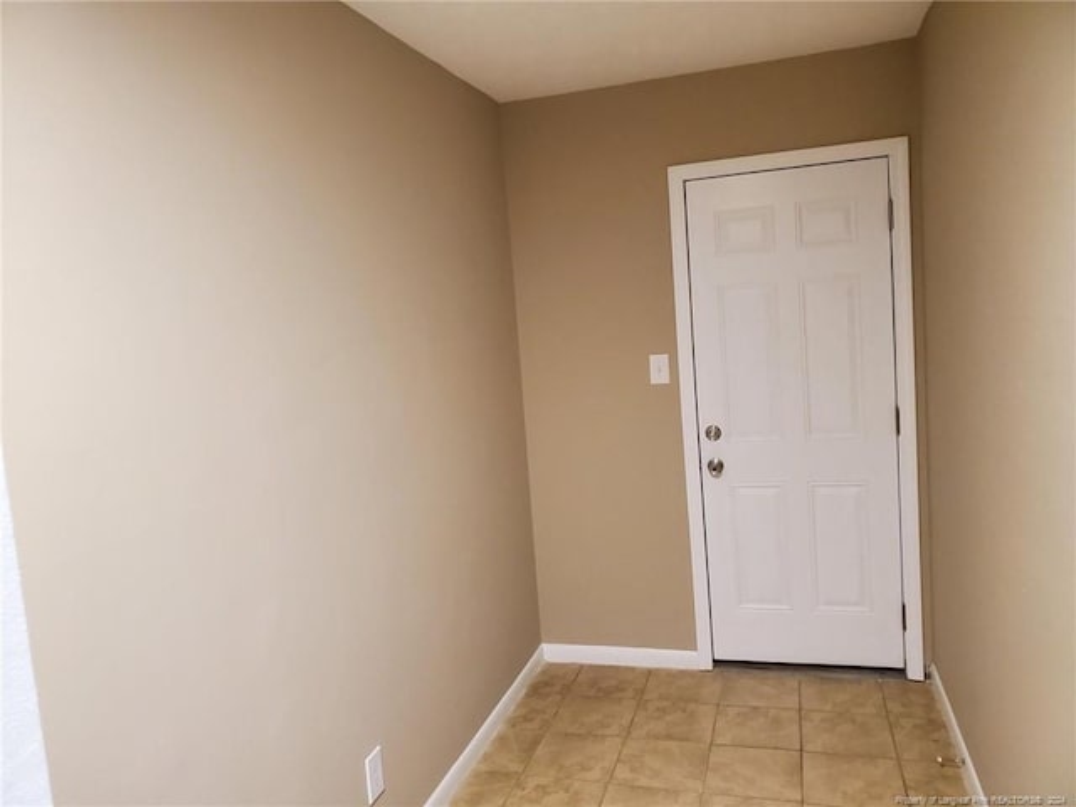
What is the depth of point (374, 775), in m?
2.234
